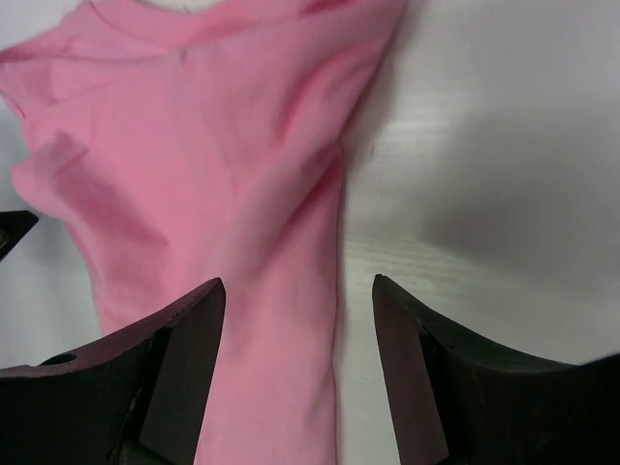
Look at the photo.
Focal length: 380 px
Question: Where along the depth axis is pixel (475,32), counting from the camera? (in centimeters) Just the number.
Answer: 13.1

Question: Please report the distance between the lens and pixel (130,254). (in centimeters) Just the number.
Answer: 26.3

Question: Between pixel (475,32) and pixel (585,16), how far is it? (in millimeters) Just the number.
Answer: 31

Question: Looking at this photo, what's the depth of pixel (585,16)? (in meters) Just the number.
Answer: 0.115

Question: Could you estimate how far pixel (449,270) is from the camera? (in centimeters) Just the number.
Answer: 16.3

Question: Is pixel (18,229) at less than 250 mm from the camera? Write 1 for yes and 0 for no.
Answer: 0

